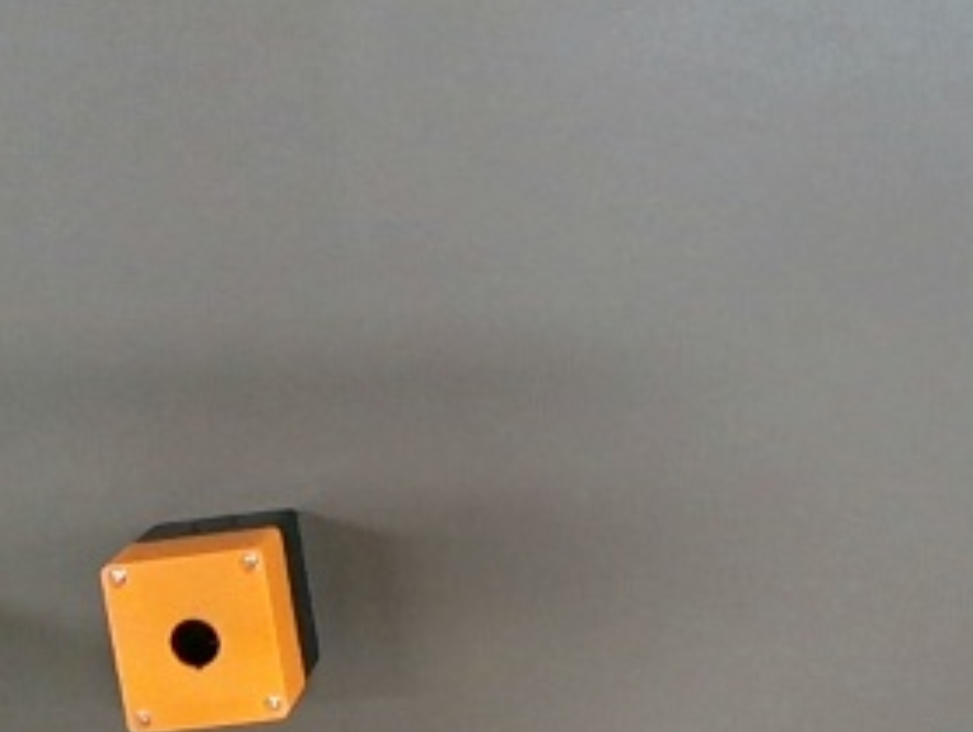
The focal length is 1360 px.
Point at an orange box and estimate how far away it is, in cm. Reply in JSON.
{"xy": [211, 628], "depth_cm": 58.7}
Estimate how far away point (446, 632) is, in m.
0.649
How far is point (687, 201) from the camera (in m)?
0.625
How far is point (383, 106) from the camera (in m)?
0.622
